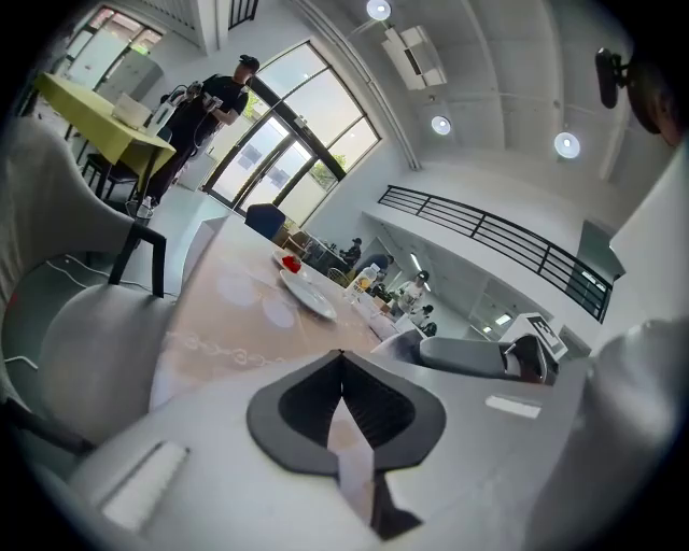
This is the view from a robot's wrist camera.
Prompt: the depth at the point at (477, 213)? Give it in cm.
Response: I'd estimate 291.1 cm.

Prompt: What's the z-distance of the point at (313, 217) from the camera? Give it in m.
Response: Looks like 4.176 m.

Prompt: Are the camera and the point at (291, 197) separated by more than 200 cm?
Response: Yes

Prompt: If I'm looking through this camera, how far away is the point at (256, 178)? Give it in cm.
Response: It's about 318.4 cm away.

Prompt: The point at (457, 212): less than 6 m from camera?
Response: Yes

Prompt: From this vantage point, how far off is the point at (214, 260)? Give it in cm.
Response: Maybe 22.1 cm.

